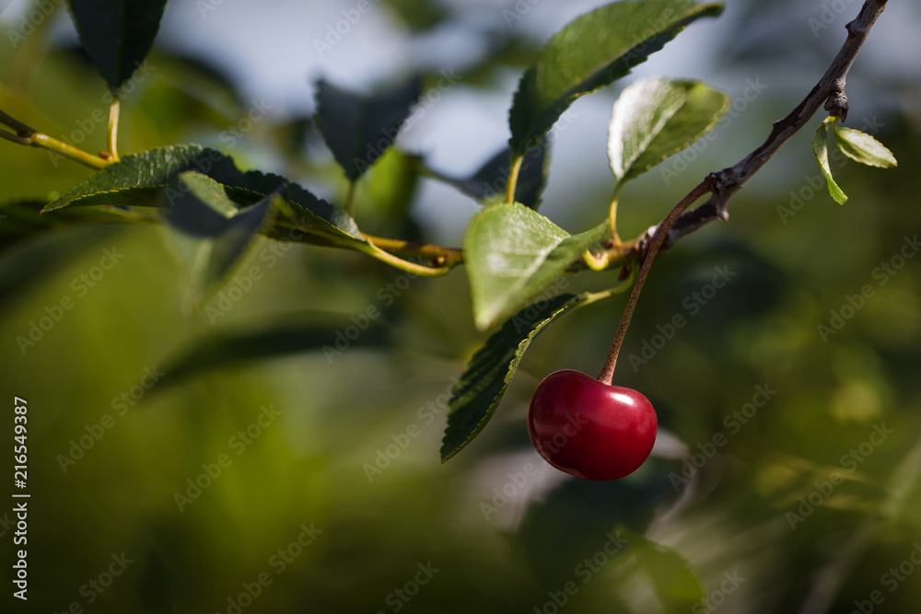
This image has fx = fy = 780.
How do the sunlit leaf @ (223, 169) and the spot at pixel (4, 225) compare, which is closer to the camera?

the sunlit leaf @ (223, 169)

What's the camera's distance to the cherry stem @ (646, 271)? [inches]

4.6 inches

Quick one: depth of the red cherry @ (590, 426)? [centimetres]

12.3 centimetres

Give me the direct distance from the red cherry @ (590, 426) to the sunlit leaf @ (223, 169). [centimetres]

6.9 centimetres

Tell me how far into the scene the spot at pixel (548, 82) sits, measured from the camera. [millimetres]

131 millimetres

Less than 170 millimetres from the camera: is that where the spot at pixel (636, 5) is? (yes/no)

yes

